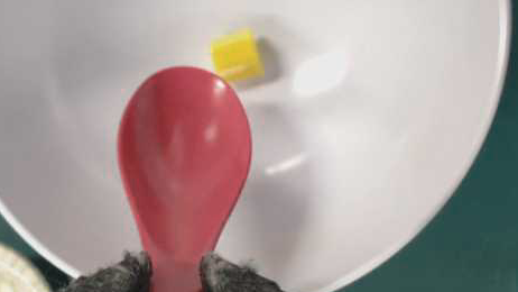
How wide does the hand have to open to take the block in inches? ~0.6 inches
how far is the spoon located at (185,154) from the bowl located at (395,133) in real life
In inches, please. ~2.7 inches
Looking at this photo, is the block or the spoon farther from where the picture was taken? The block
